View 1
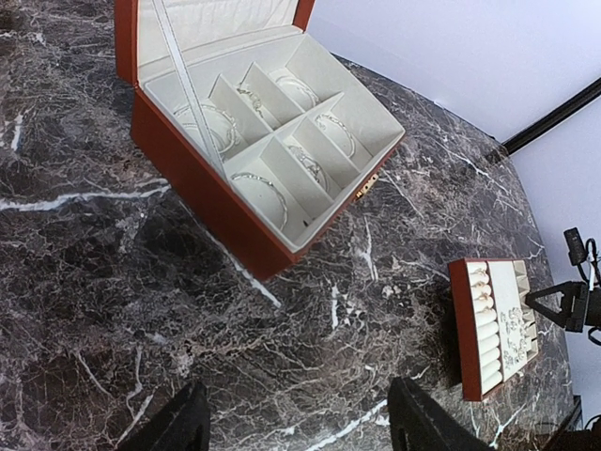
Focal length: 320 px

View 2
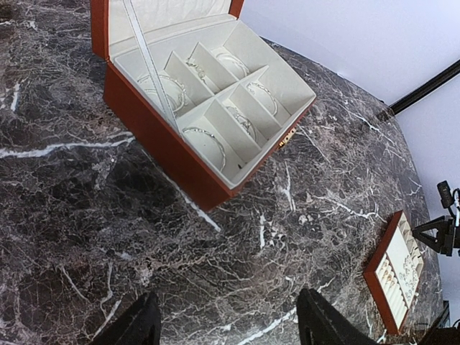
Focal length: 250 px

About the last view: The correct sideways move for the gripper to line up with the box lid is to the left.
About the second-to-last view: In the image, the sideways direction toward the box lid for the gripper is left.
